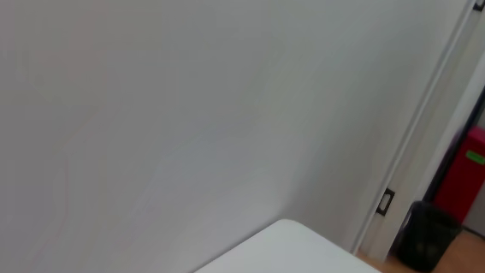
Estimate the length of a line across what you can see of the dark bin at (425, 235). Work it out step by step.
True span ≈ 30.8 cm
Opposite edges: (407, 265), (441, 209)
Span in the image = √((441 − 407)² + (265 − 209)²) = 66 px
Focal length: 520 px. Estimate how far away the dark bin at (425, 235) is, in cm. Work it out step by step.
Distance from the camera = focal length × true span ÷ span in the image = 520 × 30.8 ÷ 66 = 242.7 cm
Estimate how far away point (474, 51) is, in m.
2.05
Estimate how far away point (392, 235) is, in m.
2.35
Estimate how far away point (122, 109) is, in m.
0.35
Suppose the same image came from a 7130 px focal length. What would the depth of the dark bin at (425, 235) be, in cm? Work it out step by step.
Distance from the camera = focal length × true span ÷ span in the image = 7130 × 30.8 ÷ 66 = 3327.3 cm
